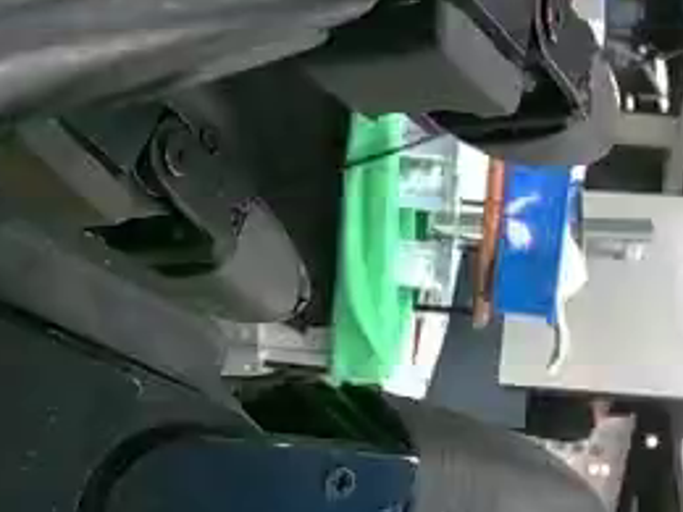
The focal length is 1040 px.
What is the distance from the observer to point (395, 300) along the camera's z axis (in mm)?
1096

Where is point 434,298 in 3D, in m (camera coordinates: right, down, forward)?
(0.111, 0.050, 1.220)

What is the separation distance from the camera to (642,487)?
5.688 metres

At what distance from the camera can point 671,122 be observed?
6.190 m

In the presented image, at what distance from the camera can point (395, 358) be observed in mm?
1115

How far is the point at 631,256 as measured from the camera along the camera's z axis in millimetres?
1617

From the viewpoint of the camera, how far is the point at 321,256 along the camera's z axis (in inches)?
41.12

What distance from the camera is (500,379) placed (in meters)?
1.413

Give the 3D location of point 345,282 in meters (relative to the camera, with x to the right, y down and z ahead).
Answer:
(0.005, 0.027, 1.038)

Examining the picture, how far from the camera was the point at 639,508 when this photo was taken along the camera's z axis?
5688mm

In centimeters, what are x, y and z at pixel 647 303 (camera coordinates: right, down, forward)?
(45.9, 7.1, 152.7)

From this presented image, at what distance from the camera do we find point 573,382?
1.397 meters
